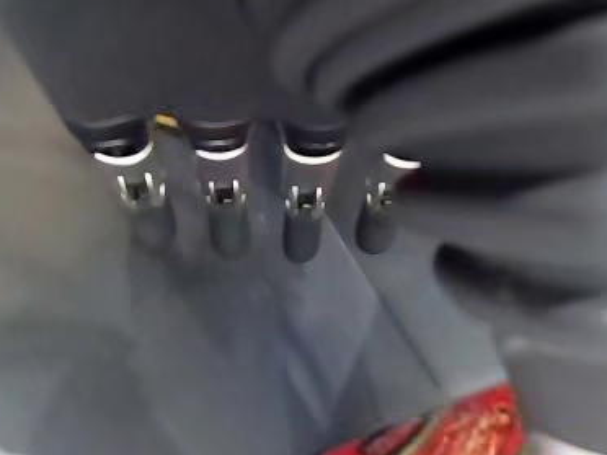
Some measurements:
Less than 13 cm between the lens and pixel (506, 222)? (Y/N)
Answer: Y
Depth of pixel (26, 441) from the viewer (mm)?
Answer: ~83 mm
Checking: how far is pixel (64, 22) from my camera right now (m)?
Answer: ~0.072 m
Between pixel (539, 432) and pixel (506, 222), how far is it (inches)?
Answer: ~1.3 in
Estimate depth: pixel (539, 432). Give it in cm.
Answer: ~7.1 cm
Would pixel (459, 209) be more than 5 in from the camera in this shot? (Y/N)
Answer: N
